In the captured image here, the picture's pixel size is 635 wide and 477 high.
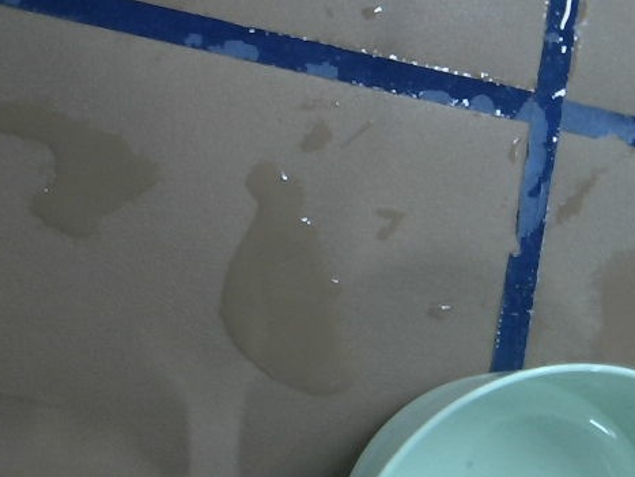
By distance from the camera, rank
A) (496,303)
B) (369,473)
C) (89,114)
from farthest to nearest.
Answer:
(496,303) → (89,114) → (369,473)

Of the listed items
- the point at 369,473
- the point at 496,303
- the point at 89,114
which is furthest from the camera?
the point at 496,303

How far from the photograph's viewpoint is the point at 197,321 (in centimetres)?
17.8

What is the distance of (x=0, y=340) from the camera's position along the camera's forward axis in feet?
0.553

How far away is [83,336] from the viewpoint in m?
0.172

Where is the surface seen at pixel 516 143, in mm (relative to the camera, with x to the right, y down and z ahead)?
(60, -29, 195)

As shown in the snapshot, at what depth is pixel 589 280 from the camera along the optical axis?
19.8cm

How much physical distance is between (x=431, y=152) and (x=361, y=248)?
0.036 metres

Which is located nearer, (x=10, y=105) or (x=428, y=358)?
(x=10, y=105)

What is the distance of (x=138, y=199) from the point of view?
17.5cm

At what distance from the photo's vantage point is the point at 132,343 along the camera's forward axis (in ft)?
0.573

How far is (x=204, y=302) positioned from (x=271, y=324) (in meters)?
0.020

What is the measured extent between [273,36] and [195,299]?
0.260 ft

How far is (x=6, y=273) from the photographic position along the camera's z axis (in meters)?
0.169

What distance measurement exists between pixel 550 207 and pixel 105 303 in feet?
0.441

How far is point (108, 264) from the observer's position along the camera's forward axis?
174 millimetres

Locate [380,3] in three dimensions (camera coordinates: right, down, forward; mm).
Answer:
(19, -70, 187)

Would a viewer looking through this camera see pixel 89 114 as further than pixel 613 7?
No

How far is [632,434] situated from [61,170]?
0.173 m

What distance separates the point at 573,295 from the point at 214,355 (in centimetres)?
11.0

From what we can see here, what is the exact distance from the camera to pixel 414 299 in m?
0.189

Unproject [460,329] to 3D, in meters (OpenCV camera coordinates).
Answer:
(0.042, 0.027, 0.191)

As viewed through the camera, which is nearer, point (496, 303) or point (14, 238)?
point (14, 238)
